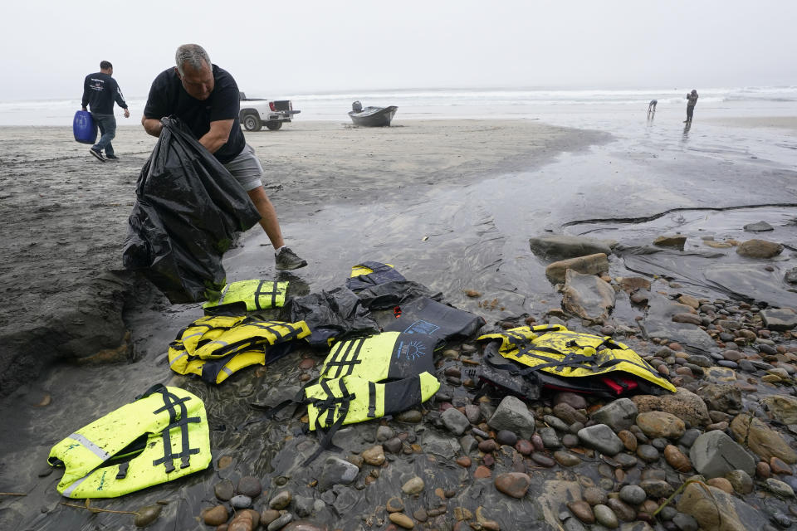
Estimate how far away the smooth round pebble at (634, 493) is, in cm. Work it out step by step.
Endpoints: (618, 495), (646, 495)
True span ≈ 11.1 cm
Apparent span = 646 − 618 = 28 px
Focal length ≈ 400 px
Distance = focal length × true span / apparent span = 400 × 11.1 / 28 = 158.6 cm
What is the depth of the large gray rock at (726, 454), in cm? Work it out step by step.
Endpoints: (689, 457), (753, 457)
True span ≈ 27.3 cm
Apparent span = 753 − 689 = 64 px
Distance = focal length × true span / apparent span = 400 × 27.3 / 64 = 170.6 cm
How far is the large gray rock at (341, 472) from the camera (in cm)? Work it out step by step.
Endpoints: (320, 473), (359, 473)
True span ≈ 16.8 cm
Apparent span = 359 − 320 = 39 px
Distance = focal length × true span / apparent span = 400 × 16.8 / 39 = 172.3 cm
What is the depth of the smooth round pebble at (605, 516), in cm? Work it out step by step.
Endpoints: (594, 516), (616, 516)
True span ≈ 8.6 cm
Apparent span = 616 − 594 = 22 px
Distance = focal length × true span / apparent span = 400 × 8.6 / 22 = 156.4 cm
